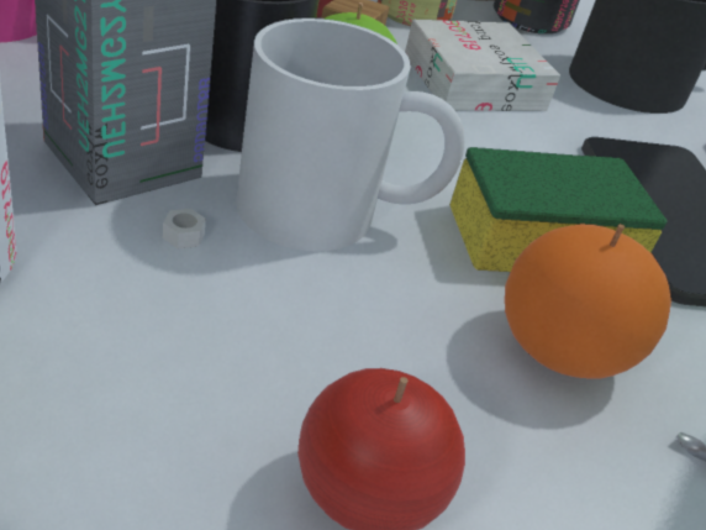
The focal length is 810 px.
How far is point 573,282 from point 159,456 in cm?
18.3

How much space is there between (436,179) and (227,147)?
0.439 feet

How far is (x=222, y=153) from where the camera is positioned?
1.565 feet

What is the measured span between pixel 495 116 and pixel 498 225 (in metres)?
0.184

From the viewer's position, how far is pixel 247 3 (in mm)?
424

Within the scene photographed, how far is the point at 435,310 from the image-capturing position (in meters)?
0.403

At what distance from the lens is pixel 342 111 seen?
37.0 centimetres

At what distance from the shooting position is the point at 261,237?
1.383ft

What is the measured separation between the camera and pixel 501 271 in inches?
17.11

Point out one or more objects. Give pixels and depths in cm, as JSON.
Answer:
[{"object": "box", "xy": [480, 66], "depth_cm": 56.5}, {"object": "sponge", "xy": [544, 200], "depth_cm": 42.2}]

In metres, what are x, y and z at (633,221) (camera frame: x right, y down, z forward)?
(0.142, -0.022, 0.424)

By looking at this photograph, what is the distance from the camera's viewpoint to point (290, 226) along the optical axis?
1.349ft

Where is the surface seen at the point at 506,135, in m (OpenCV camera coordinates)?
(0.103, -0.088, 0.557)

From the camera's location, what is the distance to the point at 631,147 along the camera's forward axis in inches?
21.89

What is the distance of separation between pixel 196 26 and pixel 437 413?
8.90 inches
